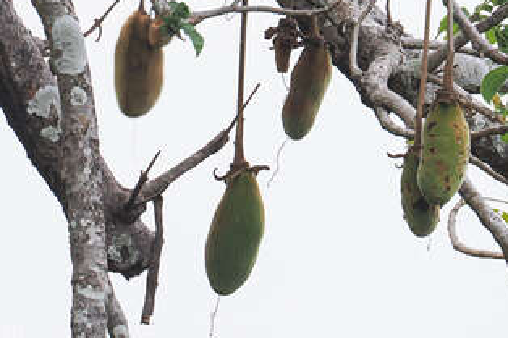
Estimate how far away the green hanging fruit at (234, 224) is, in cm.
1384.0
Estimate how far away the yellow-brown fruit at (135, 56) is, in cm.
1382.3
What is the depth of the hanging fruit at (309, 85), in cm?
1397.8
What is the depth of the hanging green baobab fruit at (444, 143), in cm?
1350.1
